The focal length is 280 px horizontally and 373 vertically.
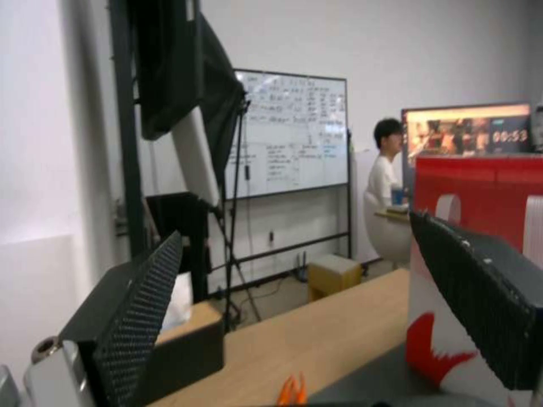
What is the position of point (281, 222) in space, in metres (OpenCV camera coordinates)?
(0.119, 0.134, 3.127)

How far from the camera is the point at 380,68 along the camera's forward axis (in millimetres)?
3486

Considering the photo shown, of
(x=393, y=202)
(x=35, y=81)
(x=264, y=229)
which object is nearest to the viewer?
(x=35, y=81)

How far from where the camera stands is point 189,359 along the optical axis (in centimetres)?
49.8

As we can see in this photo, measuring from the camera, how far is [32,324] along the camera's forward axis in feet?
1.469

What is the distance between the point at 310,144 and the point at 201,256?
145.2 centimetres

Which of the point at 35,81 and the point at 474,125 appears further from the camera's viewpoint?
the point at 474,125

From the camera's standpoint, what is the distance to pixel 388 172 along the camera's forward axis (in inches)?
85.24

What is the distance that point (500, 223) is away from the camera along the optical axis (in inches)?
13.37

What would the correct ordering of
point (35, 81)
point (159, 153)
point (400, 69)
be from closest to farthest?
point (35, 81), point (159, 153), point (400, 69)

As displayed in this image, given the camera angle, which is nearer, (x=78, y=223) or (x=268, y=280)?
(x=78, y=223)

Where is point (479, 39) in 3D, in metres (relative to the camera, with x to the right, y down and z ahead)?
(3.306, -1.998, 4.322)

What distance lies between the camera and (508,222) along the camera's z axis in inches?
13.06

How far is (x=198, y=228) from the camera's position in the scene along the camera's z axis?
2.320m

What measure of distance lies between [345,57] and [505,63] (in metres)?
3.543

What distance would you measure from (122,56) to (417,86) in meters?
4.106

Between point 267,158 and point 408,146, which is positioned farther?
point 267,158

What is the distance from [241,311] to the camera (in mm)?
2578

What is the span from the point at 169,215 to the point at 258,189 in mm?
856

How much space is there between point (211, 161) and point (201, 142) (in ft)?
0.441

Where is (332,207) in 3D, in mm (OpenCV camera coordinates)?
(779, 10, 3503)

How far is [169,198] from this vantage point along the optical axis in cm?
253.0

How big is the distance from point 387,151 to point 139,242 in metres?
2.220
